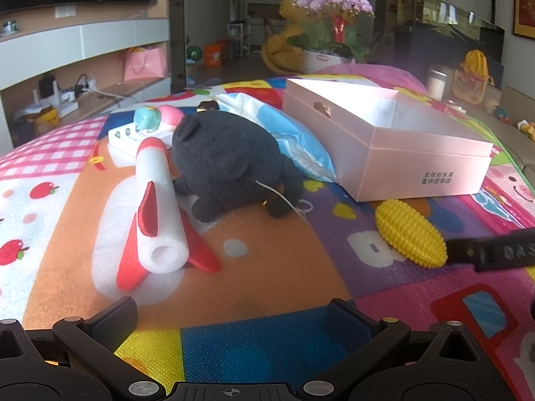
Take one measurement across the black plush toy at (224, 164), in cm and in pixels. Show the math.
Real size ≈ 8.6 cm
Edge pixels: (177, 168), (291, 160)
Size in the image = √((291 - 177)² + (168 - 160)²) = 114 px
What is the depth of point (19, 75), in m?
0.852
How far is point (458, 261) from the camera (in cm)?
16.7
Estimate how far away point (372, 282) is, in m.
0.170
